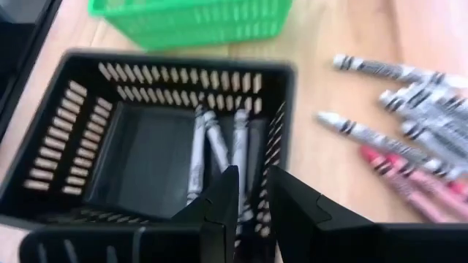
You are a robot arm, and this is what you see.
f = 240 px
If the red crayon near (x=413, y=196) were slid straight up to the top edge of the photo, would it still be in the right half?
Yes.

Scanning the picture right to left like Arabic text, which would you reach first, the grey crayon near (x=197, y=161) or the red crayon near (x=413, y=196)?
The red crayon.

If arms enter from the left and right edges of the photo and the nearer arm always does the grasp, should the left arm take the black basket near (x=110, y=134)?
Yes.

